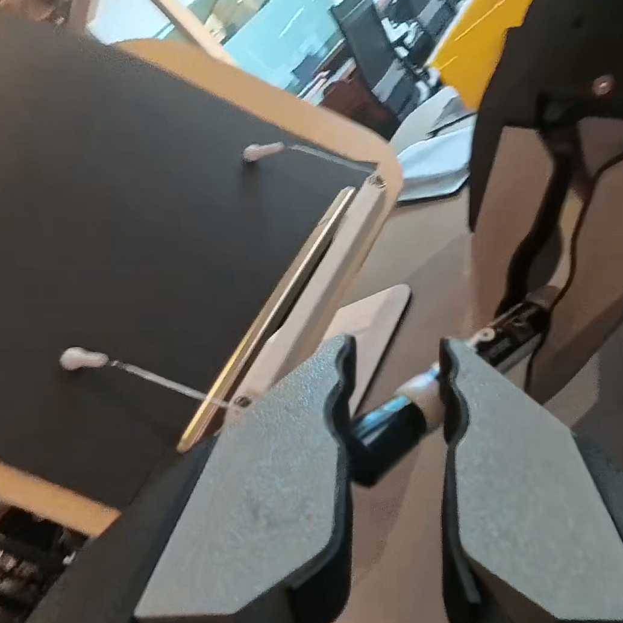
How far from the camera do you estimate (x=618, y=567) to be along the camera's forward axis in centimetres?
5.8

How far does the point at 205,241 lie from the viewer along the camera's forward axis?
1.059 ft

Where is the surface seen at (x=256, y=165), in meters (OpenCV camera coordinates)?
(-0.033, -0.097, 0.370)

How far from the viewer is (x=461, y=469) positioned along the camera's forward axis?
80 mm

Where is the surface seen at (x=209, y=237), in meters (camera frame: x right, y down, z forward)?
(-0.058, -0.041, 0.325)

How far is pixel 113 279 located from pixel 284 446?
23.6cm

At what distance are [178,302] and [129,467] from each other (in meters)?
0.10

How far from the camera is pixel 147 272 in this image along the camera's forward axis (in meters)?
0.30

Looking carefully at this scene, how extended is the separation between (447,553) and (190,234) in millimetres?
284

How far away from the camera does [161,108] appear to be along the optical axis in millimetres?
392

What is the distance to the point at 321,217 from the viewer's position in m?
0.35

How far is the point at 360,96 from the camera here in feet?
9.04

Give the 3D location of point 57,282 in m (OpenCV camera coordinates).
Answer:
(-0.132, -0.011, 0.296)

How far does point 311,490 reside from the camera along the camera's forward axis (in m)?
0.08

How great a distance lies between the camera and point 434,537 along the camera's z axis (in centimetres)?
21.1
